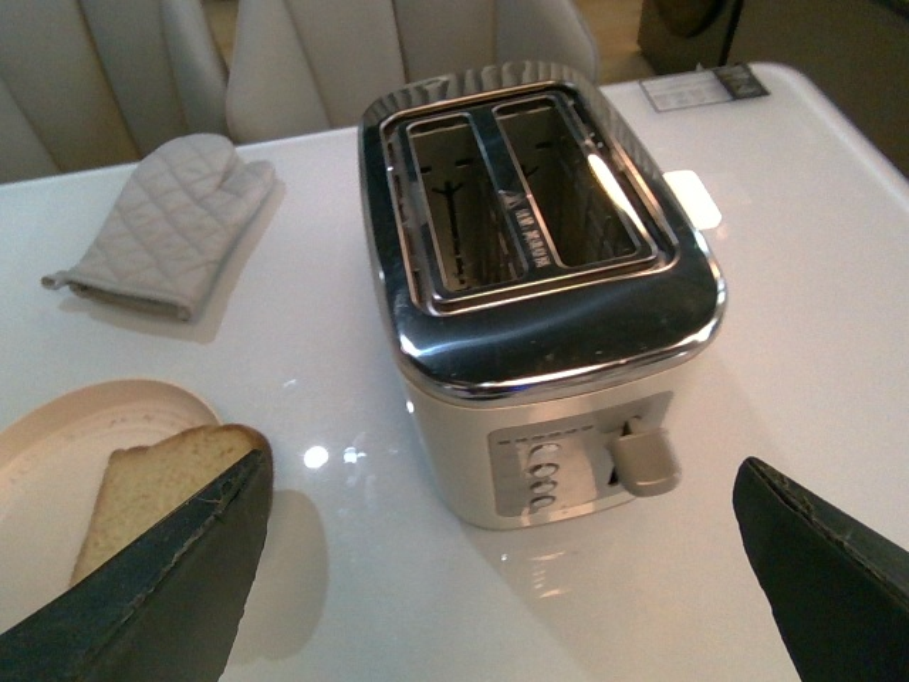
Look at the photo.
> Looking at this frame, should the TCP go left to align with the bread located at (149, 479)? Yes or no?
yes
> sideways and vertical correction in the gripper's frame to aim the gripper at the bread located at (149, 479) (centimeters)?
left by 21 centimeters, then down by 20 centimeters
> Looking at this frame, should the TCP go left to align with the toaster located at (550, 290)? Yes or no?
no
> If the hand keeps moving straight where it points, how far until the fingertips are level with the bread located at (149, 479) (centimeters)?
21 centimeters
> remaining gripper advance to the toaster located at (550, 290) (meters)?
0.15 meters
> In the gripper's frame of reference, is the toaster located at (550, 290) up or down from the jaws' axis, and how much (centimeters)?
down by 3 centimeters
